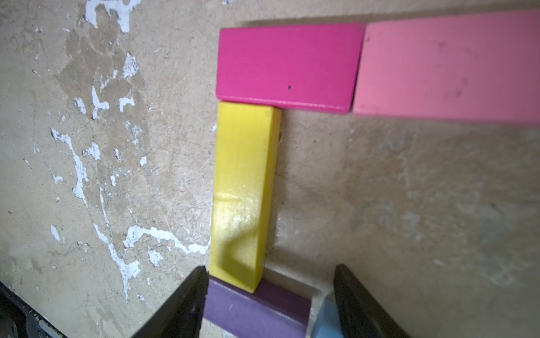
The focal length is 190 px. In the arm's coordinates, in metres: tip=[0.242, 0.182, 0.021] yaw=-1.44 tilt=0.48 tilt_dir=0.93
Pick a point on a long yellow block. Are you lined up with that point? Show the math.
Long yellow block: at (248, 123)
Spot straight below the gripper: (278, 260)
Error right in the image ≈ -0.009 m
Error up in the image ≈ 0.070 m
Image right, in the arm's axes = (cos(yaw), sin(yaw)) = (cos(-1.44), sin(-1.44)) = (0.130, -0.991)
Image up, in the arm's axes = (-sin(yaw), cos(yaw)) = (0.991, 0.130)
Move = error right × image right + error up × image up = -0.009 × (0.130, -0.991) + 0.070 × (0.991, 0.130) = (0.068, 0.018) m
Goal = tip + move = (0.242, 0.182) + (0.068, 0.018) = (0.310, 0.200) m
Length of the move = √(0.068² + 0.018²) = 0.070 m
Lined up (within 0.02 m)? 0.070 ≥ 0.02, so no
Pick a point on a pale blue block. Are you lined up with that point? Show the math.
Pale blue block: at (330, 325)
Spot straight below the gripper: (278, 260)
Error right in the image ≈ 0.030 m
Error up in the image ≈ -0.017 m
Image right, in the arm's axes = (cos(yaw), sin(yaw)) = (cos(-1.44), sin(-1.44)) = (0.130, -0.991)
Image up, in the arm's axes = (-sin(yaw), cos(yaw)) = (0.991, 0.130)
Move = error right × image right + error up × image up = 0.030 × (0.130, -0.991) + (-0.017) × (0.991, 0.130) = (-0.013, -0.032) m
Goal = tip + move = (0.242, 0.182) + (-0.013, -0.032) = (0.229, 0.150) m
Length of the move = √((-0.013)² + (-0.032)²) = 0.035 m
Lined up (within 0.02 m)? 0.035 ≥ 0.02, so no
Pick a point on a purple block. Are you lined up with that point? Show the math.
Purple block: at (270, 313)
Spot straight below the gripper: (278, 260)
Error right in the image ≈ 0.002 m
Error up in the image ≈ -0.018 m
Image right, in the arm's axes = (cos(yaw), sin(yaw)) = (cos(-1.44), sin(-1.44)) = (0.130, -0.991)
Image up, in the arm's axes = (-sin(yaw), cos(yaw)) = (0.991, 0.130)
Move = error right × image right + error up × image up = 0.002 × (0.130, -0.991) + (-0.018) × (0.991, 0.130) = (-0.018, -0.004) m
Goal = tip + move = (0.242, 0.182) + (-0.018, -0.004) = (0.224, 0.178) m
Length of the move = √((-0.018)² + (-0.004)²) = 0.018 m
Lined up (within 0.02 m)? 0.018 < 0.02, so yes
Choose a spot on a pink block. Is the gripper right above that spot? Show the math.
Pink block: at (456, 68)
Spot straight below the gripper: (278, 260)
Error right in the image ≈ 0.064 m
Error up in the image ≈ 0.084 m
Image right, in the arm's axes = (cos(yaw), sin(yaw)) = (cos(-1.44), sin(-1.44)) = (0.130, -0.991)
Image up, in the arm's axes = (-sin(yaw), cos(yaw)) = (0.991, 0.130)
Move = error right × image right + error up × image up = 0.064 × (0.130, -0.991) + 0.084 × (0.991, 0.130) = (0.092, -0.053) m
Goal = tip + move = (0.242, 0.182) + (0.092, -0.053) = (0.334, 0.129) m
Length of the move = √(0.092² + (-0.053)²) = 0.106 m
Lined up (within 0.02 m)? 0.106 ≥ 0.02, so no
